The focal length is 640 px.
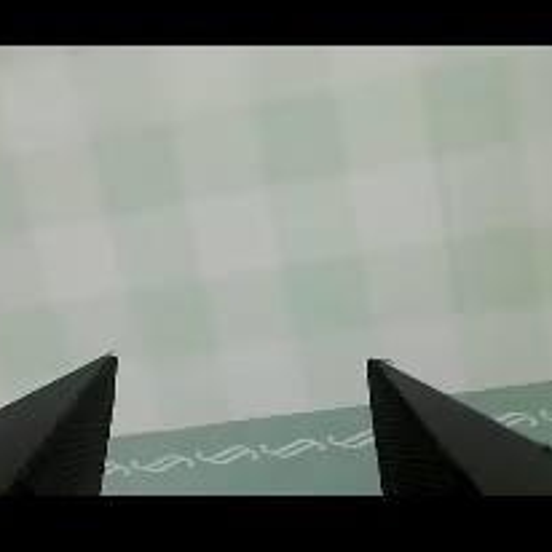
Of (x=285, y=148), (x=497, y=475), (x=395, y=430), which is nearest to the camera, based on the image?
(x=497, y=475)

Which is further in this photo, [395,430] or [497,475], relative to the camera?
[395,430]

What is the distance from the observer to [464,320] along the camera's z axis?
1.021ft

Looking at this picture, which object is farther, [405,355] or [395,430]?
[405,355]

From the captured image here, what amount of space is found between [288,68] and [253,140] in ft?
0.117

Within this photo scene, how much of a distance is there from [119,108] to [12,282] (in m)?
0.104

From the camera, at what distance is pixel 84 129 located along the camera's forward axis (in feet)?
0.995

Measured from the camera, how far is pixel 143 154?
0.997 feet

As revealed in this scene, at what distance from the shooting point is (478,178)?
0.974 feet

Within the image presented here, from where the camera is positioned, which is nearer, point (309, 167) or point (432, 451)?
point (432, 451)

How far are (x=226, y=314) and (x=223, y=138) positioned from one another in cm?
8.5

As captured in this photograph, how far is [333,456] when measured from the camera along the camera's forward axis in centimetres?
33.0

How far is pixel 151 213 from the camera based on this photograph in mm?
309

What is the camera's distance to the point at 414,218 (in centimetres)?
30.2

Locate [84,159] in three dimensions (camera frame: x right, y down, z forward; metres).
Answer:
(-0.092, -0.056, 0.306)

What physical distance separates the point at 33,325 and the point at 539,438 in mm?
260

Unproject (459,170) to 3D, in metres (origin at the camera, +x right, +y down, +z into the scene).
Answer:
(0.083, -0.048, 0.297)

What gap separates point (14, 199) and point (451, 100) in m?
0.211

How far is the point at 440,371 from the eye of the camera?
317 mm

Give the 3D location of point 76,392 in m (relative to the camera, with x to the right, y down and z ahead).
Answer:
(-0.031, 0.018, 0.099)

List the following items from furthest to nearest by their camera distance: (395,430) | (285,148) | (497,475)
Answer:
(285,148) → (395,430) → (497,475)

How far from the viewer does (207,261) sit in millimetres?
313

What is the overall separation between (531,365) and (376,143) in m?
0.130
